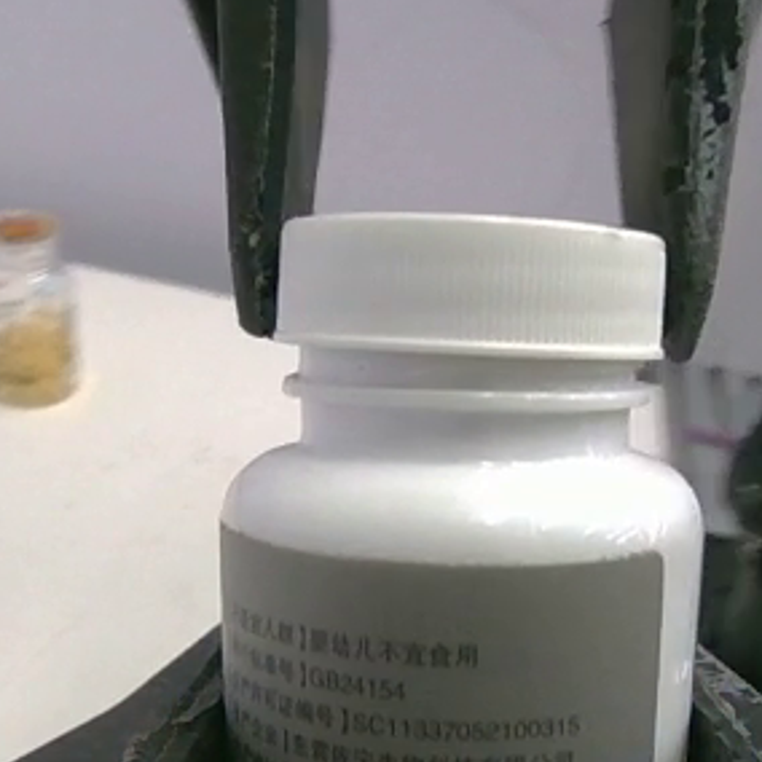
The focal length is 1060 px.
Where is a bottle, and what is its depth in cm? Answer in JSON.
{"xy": [465, 575], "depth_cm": 9.4}
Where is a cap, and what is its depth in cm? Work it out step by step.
Location: (387, 283)
Edge pixels: (279, 276), (660, 294)
Apparent size = √((660 - 279)² + (294 - 276)²) = 381 px
Physical size ≈ 3.6 cm
Distance = focal length · physical size / apparent size = 1060 · 3.6 / 381 = 10.0 cm
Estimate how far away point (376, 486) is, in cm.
9.7
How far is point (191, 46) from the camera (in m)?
0.669
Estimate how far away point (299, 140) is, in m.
0.111
